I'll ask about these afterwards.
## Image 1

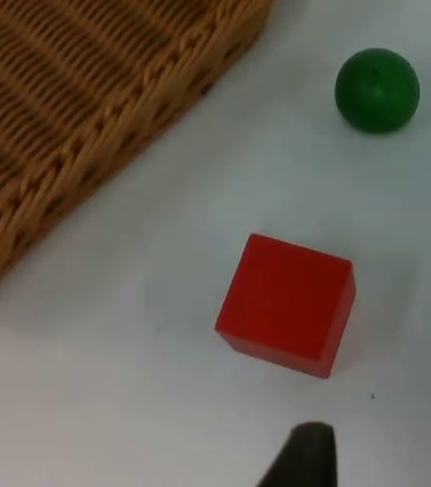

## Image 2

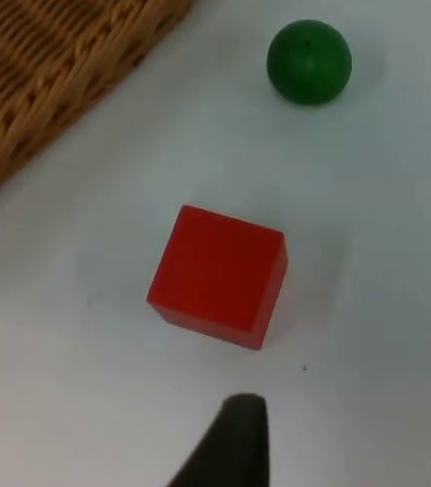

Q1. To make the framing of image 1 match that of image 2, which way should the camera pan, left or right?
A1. Right

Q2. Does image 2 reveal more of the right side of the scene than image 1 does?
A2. Yes

